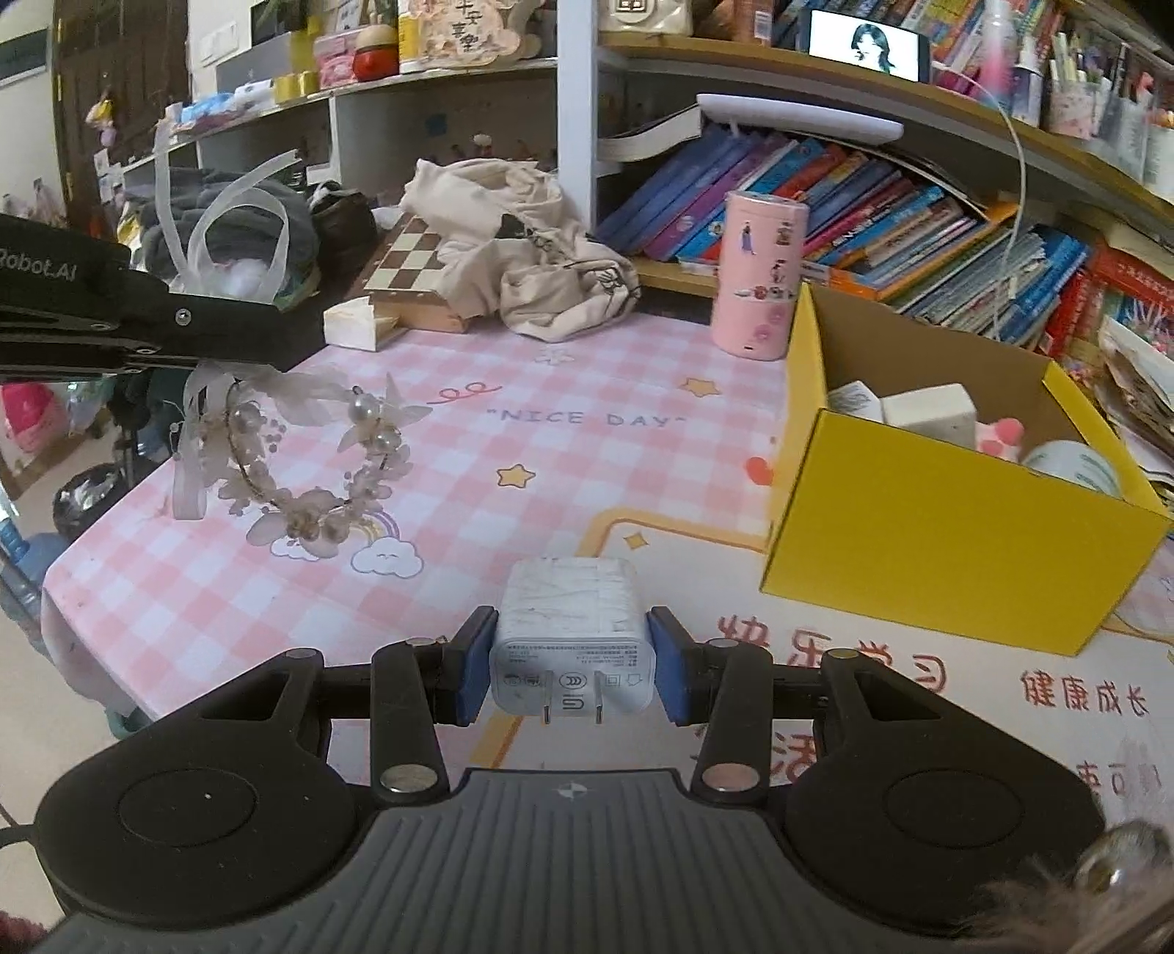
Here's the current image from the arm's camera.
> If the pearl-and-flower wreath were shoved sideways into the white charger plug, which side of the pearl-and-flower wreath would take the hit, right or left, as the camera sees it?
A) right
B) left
A
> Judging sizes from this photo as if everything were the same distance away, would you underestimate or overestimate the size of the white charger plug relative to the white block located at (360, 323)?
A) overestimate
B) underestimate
A
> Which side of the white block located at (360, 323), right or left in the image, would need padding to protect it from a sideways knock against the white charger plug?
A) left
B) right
B
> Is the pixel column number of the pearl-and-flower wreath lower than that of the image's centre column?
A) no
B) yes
B
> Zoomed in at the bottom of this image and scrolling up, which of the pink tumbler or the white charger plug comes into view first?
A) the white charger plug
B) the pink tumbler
A
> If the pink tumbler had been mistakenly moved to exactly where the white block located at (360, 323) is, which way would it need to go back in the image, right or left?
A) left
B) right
B
